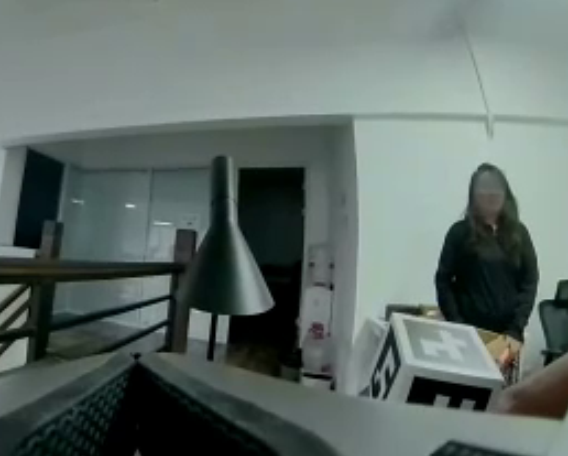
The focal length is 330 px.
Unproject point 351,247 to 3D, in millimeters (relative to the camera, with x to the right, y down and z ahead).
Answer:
(541, 160, 2863)

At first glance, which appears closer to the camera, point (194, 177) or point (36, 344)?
point (36, 344)

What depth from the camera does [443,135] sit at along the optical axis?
268.0 cm

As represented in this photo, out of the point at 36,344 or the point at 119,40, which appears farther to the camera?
the point at 119,40

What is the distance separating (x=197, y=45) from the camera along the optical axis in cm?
272.4

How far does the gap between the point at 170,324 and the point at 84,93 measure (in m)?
2.39

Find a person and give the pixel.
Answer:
(487, 258)

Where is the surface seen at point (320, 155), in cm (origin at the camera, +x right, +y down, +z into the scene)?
(50.5, -94.8, 457.7)

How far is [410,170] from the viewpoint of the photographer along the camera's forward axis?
265.8 centimetres

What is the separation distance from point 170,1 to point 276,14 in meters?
1.10

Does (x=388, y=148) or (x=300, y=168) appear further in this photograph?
(x=300, y=168)

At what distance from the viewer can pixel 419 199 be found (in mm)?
2642

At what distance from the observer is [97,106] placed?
105.88 inches

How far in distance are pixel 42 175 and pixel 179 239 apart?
9.899 ft

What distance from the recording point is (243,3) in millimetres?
2758

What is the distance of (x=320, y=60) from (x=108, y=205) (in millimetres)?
3909

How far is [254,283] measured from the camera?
484 mm

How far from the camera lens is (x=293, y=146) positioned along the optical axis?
15.073 ft
